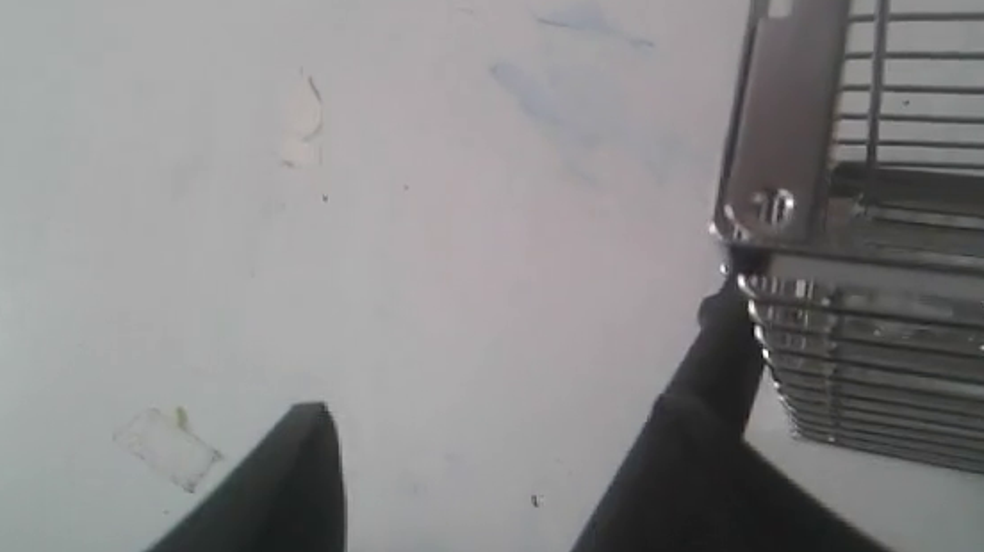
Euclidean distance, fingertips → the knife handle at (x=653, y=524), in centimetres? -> 3.0
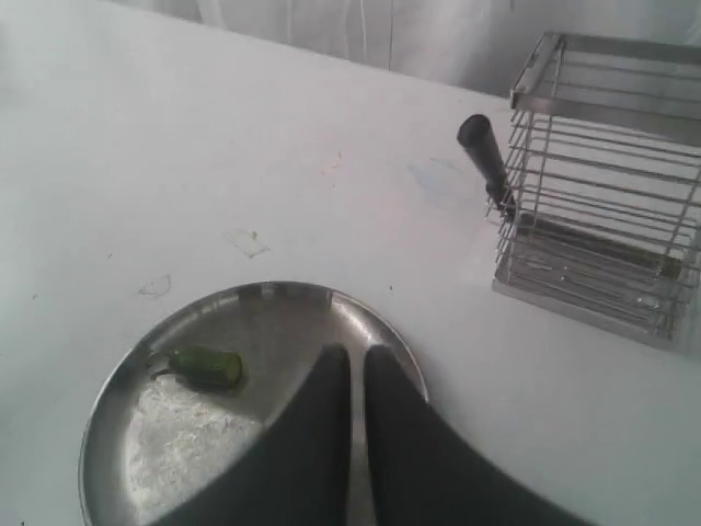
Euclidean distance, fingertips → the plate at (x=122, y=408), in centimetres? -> 37.5
